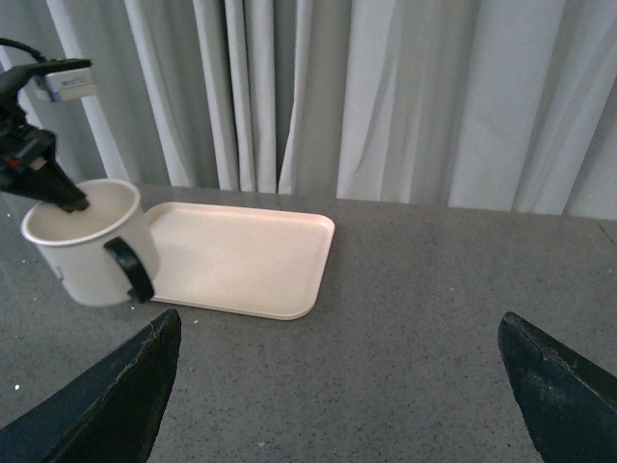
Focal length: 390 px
**Question:** Align with the handle: left or right?
A. right
B. left
**Answer:** B

**Question:** how far ahead of the gripper tips is the handle along its axis
A. 1.0 inches
B. 4.2 inches
C. 2.0 inches
D. 8.5 inches
**Answer:** D

